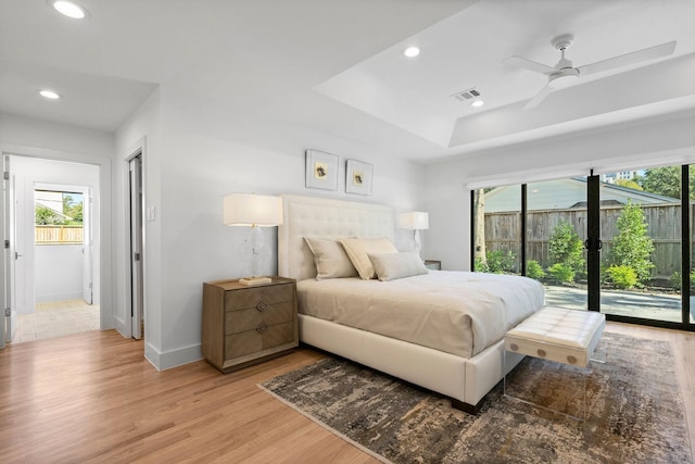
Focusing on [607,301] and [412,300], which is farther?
[607,301]

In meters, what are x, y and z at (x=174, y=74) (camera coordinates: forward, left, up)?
(2.56, 1.36, 1.23)

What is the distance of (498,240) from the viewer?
511 cm

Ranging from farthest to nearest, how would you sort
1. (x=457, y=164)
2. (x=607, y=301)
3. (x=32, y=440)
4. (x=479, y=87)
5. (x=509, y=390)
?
(x=457, y=164), (x=607, y=301), (x=479, y=87), (x=509, y=390), (x=32, y=440)

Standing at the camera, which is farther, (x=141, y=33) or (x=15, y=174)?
(x=15, y=174)

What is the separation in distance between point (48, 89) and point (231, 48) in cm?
184

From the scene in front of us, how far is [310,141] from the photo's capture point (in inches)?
155

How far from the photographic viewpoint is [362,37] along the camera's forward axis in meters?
2.11

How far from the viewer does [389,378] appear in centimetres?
249

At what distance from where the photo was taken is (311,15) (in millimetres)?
1909

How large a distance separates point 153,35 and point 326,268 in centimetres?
236

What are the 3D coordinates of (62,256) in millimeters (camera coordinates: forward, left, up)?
(5695, 4960, -435)

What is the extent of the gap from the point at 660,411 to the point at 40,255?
793cm

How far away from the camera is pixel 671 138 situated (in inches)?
145

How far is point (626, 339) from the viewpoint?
342cm

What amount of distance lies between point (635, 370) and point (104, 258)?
17.8 feet

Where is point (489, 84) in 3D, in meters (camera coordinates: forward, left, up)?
(3.32, -1.44, 1.50)

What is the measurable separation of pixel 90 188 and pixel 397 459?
5.91 metres

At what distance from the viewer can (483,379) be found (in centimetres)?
201

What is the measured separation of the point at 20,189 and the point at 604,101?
761 cm

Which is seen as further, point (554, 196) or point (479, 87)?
point (554, 196)

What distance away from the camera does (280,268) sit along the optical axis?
11.3ft

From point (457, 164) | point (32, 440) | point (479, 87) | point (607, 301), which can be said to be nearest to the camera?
point (32, 440)
